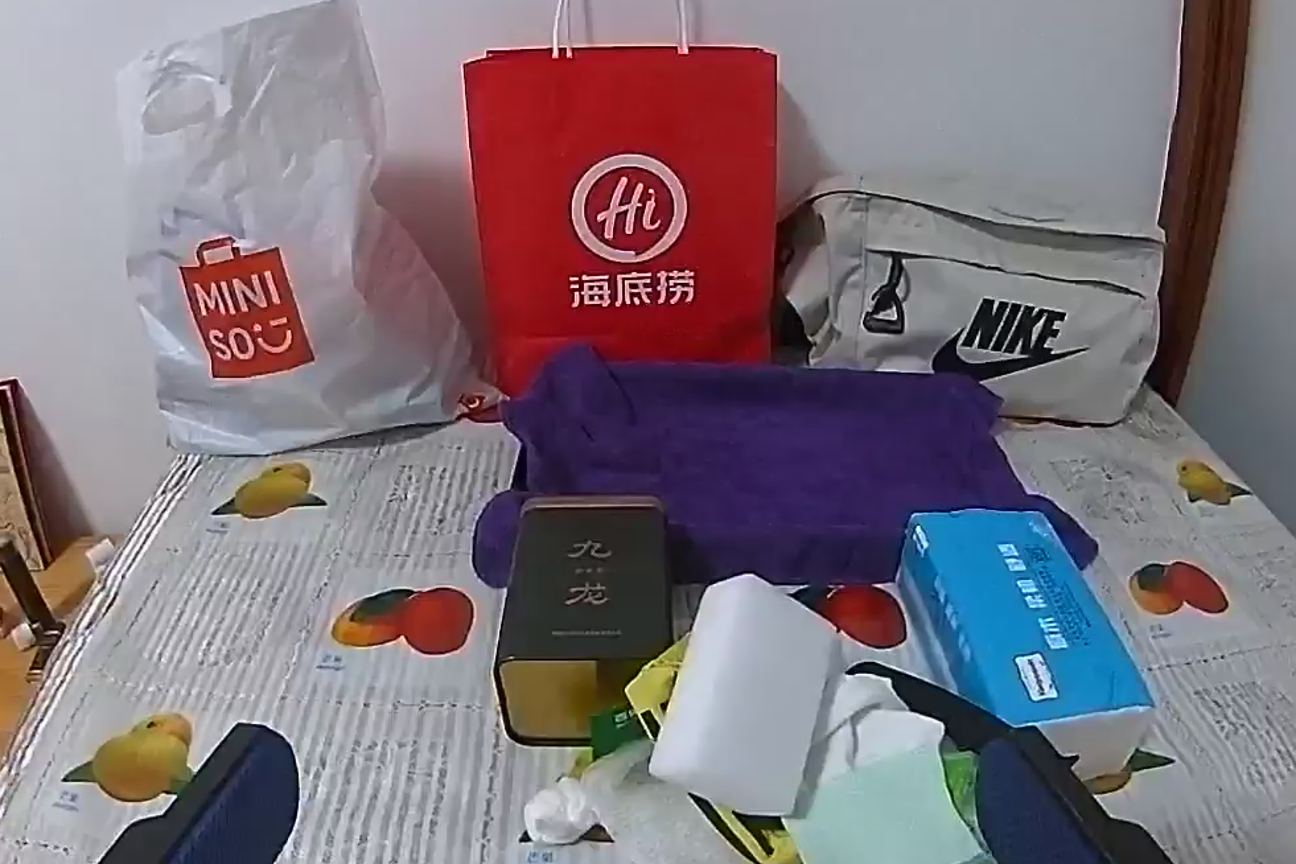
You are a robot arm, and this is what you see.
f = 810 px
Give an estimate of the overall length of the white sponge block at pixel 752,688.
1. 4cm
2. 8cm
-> 2
